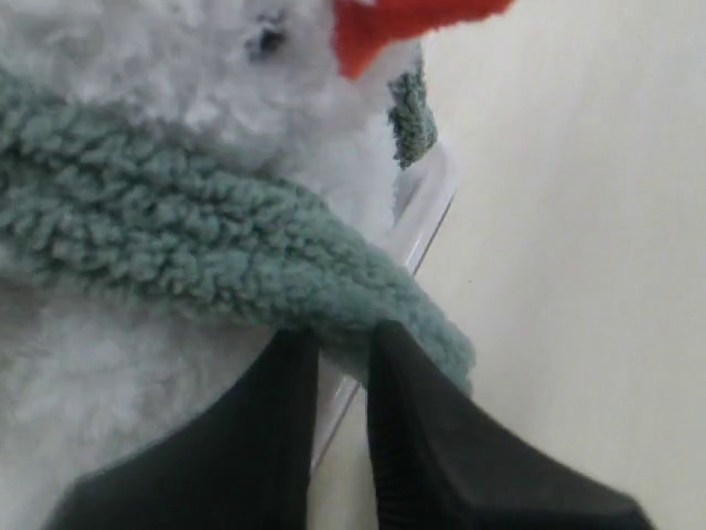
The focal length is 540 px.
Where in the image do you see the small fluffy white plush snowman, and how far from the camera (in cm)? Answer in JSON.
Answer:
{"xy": [145, 66], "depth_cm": 8.9}

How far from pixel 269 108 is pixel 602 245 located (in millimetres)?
206

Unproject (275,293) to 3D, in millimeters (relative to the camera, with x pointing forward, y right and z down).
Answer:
(107, -15, 10)

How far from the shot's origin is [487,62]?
0.328 m

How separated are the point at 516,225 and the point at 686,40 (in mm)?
227

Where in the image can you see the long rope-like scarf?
(167, 236)

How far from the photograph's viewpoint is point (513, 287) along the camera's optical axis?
23.8 cm

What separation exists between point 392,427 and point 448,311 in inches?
5.62

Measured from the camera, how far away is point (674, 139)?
1.015ft

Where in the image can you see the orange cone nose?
(408,22)

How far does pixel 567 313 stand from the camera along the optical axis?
0.766ft

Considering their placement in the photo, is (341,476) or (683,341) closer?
(341,476)

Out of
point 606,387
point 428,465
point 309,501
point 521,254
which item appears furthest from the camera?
point 521,254

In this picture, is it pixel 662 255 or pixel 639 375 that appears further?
pixel 662 255

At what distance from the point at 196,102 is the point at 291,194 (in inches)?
1.04

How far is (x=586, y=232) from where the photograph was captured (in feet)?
0.857

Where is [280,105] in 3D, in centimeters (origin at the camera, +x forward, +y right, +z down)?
(10.4, -1.3, -2.6)

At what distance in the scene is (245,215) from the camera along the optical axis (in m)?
0.106

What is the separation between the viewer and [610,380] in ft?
0.715

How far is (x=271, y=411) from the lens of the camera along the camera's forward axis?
0.254 feet
